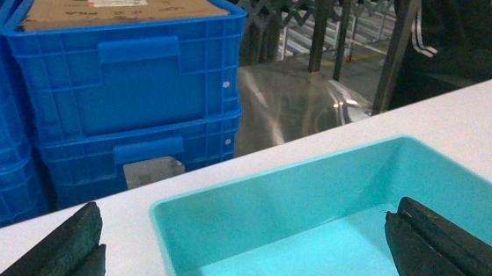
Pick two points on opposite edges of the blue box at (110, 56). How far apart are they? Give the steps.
Real size ≈ 29.7 cm
Edges: (22, 69), (240, 38)
Apparent size = √((240 - 22)² + (69 - 38)²) = 220 px
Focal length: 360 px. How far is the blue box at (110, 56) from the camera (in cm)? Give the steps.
Depth = focal length · real size / apparent size = 360 · 29.7 / 220 = 48.6 cm
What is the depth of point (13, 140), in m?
0.450
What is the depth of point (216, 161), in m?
0.614
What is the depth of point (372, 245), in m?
0.405
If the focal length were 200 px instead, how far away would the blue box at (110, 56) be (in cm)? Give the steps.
Depth = focal length · real size / apparent size = 200 · 29.7 / 220 = 27.0 cm
